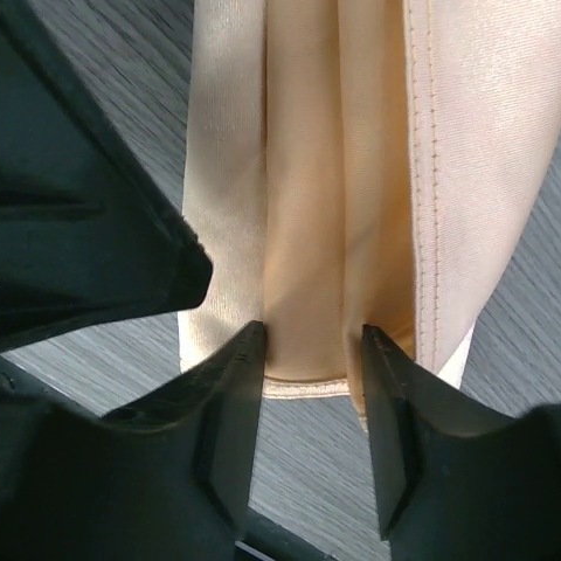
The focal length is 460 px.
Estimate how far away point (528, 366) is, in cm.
18.0
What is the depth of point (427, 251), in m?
0.11
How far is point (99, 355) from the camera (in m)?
0.17
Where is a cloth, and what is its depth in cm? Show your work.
Location: (372, 139)
Edge pixels: (185, 197), (530, 209)
Span in the image = sqrt((530 - 185)**2 + (209 - 197)**2) = 345 px
Actual span ~ 9.6 cm
Distance = focal length * actual span / span in the image = 460 * 9.6 / 345 = 12.8 cm
